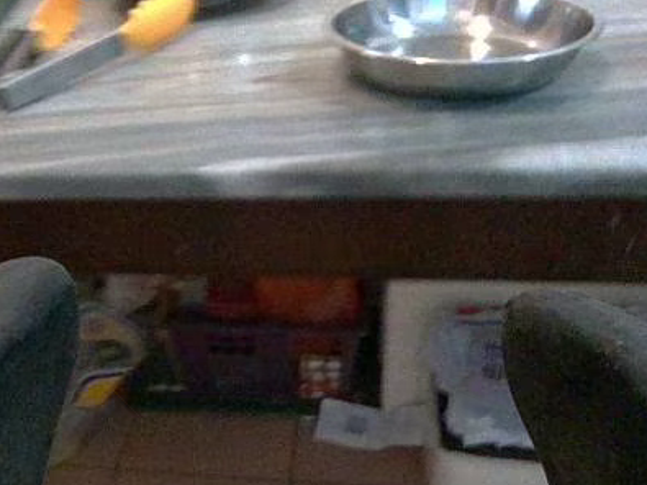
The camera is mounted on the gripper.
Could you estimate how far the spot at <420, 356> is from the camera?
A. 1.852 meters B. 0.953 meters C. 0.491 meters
B. 0.953 meters
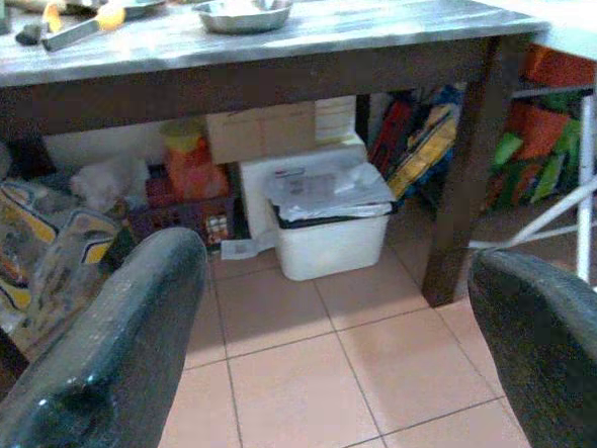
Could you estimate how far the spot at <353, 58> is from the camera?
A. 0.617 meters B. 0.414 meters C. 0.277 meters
A. 0.617 meters
